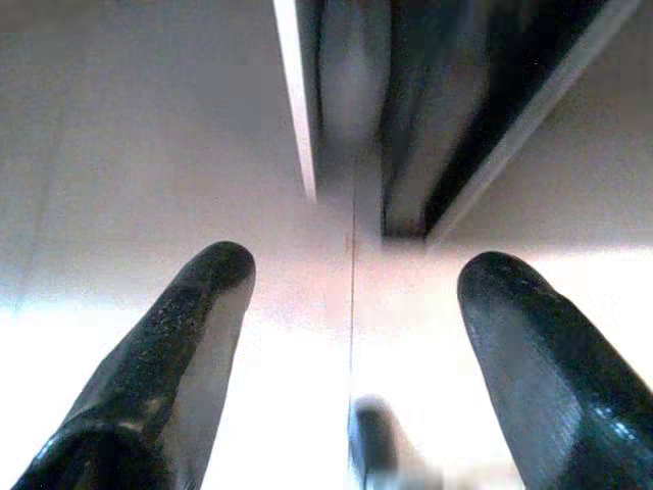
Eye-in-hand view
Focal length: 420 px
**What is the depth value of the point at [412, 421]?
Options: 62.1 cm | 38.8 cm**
62.1 cm

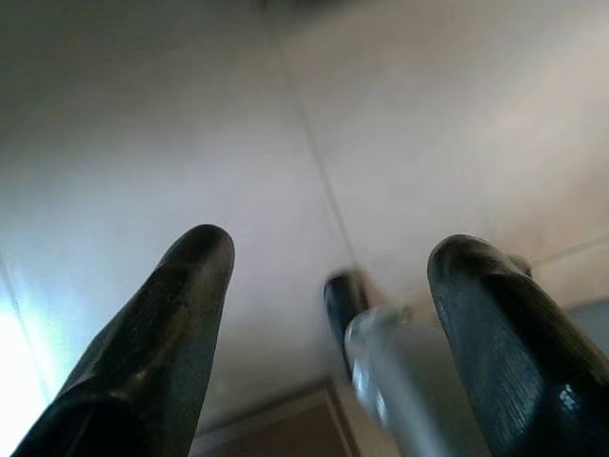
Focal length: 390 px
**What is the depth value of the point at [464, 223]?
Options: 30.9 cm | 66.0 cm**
66.0 cm

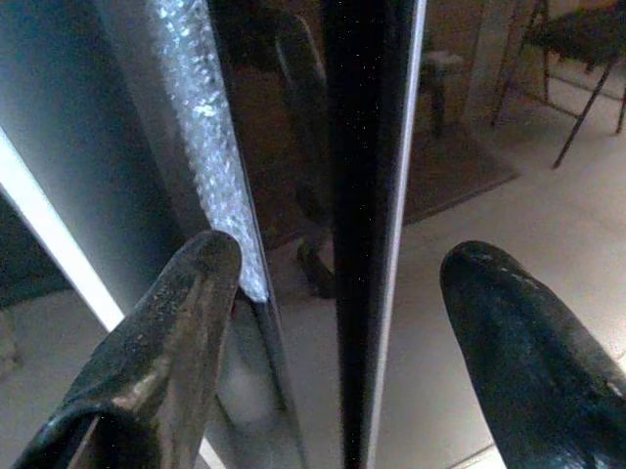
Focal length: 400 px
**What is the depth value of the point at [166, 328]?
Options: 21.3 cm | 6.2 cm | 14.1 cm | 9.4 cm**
6.2 cm

